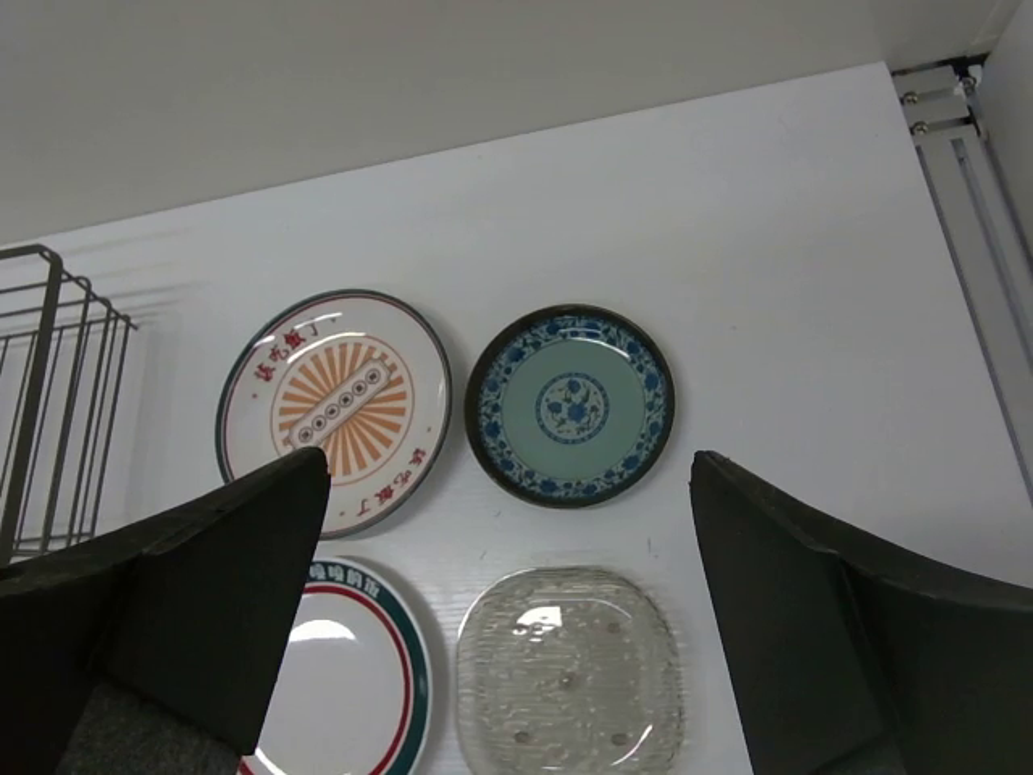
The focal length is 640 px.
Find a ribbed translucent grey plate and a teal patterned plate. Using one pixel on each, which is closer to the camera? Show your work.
Ribbed translucent grey plate: at (568, 687), depth ≈ 40.8 cm
Teal patterned plate: at (572, 388), depth ≈ 46.8 cm
Comparison: 40.8 < 46.8
Closer: ribbed translucent grey plate
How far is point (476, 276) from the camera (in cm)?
51.9
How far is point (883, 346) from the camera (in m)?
0.434
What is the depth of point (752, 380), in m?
0.445
